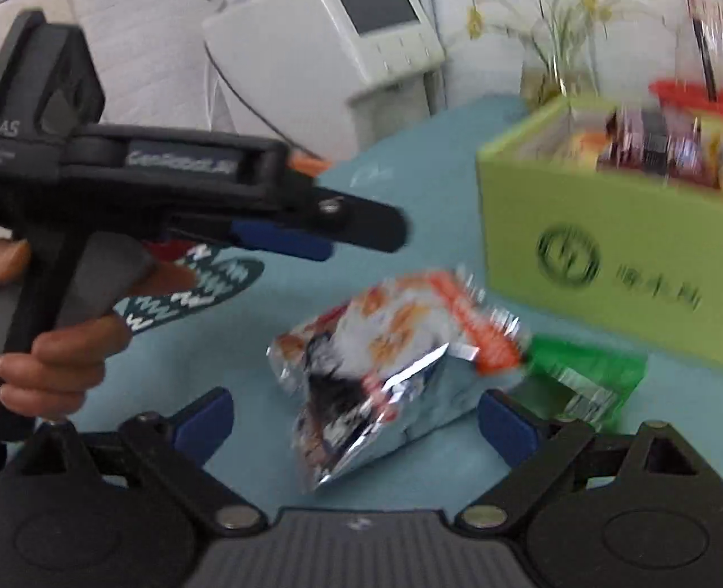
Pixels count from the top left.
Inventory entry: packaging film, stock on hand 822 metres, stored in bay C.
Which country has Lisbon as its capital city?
Lisbon is the capital city of Portugal.

Is it point column 108, row 282 or point column 461, row 50 that's farther from the camera?
point column 461, row 50

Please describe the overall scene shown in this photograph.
A gripper with dark jaws and blue pads is positioned over a blue-green tabletop on which shiny packets are lying. A light green box holding wrapped items stands to the right, and a hand holds another dark device at the left. A pale machine and a plant with yellow flowers appear in the background.

What's the additional depth of point column 584, row 172 compared with the green snack packet seen at column 586, row 374 (mm)? Roughly is fine.
roughly 29 millimetres

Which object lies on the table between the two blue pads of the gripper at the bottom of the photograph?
A shiny silver, white and orange packet

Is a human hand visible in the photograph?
Yes, a hand is visible at the left edge of the photograph.

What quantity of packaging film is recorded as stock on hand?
822 metres

